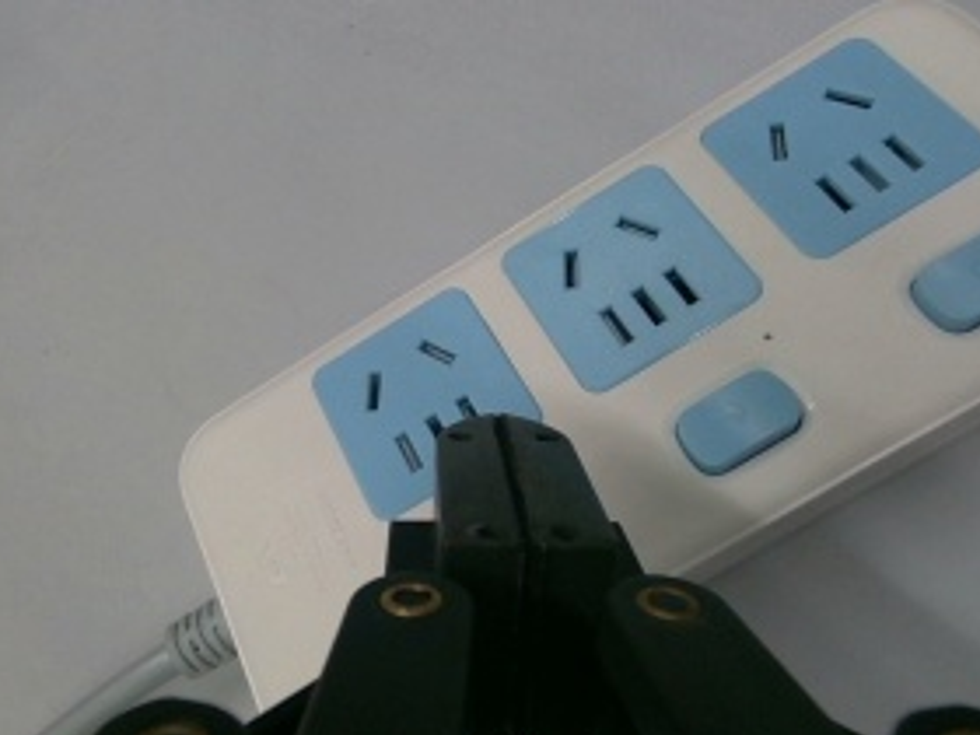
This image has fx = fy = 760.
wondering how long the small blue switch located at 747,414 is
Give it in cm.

I make the small blue switch located at 747,414 about 2 centimeters.

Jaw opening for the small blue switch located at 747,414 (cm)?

The small blue switch located at 747,414: about 1 centimeter.

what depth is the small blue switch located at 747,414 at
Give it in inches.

Depth: 5 inches.

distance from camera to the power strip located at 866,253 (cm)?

Maybe 12 centimeters.

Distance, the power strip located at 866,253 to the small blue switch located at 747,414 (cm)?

Somewhere around 3 centimeters.

